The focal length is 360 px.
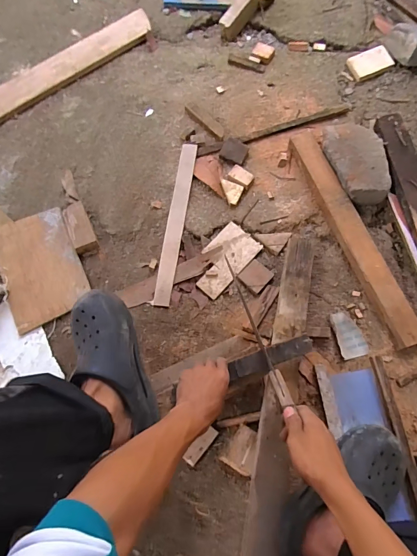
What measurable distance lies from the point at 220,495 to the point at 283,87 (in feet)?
3.384

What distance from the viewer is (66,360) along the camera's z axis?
2.531 feet

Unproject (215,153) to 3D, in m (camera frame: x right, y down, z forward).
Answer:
(0.019, -0.324, 0.928)

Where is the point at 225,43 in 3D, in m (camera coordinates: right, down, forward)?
(0.053, -0.746, 1.131)

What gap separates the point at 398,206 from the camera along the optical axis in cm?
83.2

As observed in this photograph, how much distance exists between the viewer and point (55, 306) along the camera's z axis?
78.5cm

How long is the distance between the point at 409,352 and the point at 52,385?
0.693 meters

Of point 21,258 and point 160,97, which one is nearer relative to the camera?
point 21,258

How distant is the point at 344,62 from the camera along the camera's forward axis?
1052mm

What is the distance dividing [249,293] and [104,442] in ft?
1.466

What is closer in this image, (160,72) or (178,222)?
(178,222)

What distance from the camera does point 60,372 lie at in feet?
2.521

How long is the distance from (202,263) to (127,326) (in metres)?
0.269

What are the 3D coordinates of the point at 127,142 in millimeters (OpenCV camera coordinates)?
(-218, -365, 960)

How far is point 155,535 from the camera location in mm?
647

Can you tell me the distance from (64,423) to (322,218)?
0.703 m

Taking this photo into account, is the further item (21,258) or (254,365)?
(21,258)

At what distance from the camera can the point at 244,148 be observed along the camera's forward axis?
91.8 cm

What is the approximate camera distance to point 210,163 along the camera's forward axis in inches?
36.09

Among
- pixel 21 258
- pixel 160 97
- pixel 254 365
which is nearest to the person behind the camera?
pixel 254 365

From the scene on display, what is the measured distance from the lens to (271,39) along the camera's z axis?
3.678ft

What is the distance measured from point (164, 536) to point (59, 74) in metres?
1.174

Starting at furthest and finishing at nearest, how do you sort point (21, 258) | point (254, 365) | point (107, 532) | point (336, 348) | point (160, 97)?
point (160, 97), point (21, 258), point (336, 348), point (254, 365), point (107, 532)
